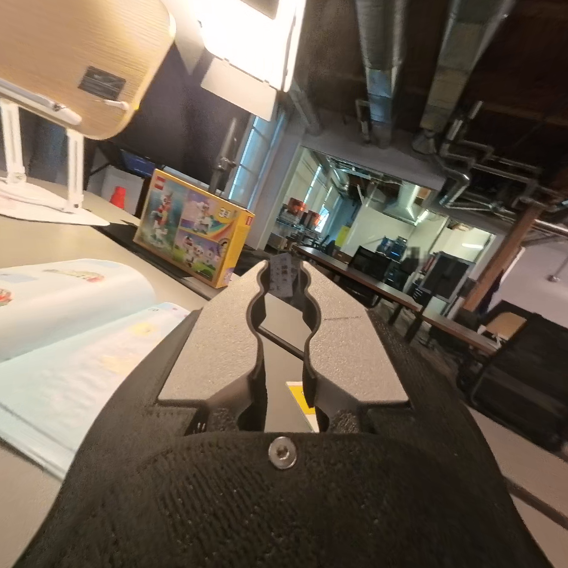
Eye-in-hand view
quick q: the yellow set box at (193, 240) under 100 centimetres from the cam?
[a] Yes
[b] No
=> [a]
What's the depth to point (175, 93)?
[a] 232 centimetres
[b] 152 centimetres
=> [b]
Judging from the image, how far is the yellow set box at (193, 240) from point (546, 385)?
[a] 45 centimetres
[b] 95 centimetres
[c] 201 centimetres
[d] 21 centimetres
=> [c]
Depth estimate for point (375, 109), please.
[a] 679 centimetres
[b] 2755 centimetres
[c] 1368 centimetres
[d] 337 centimetres
=> [d]
What's farther from the viewpoint: point (532, 21) or point (108, 121)?
[a] point (108, 121)
[b] point (532, 21)
=> [b]
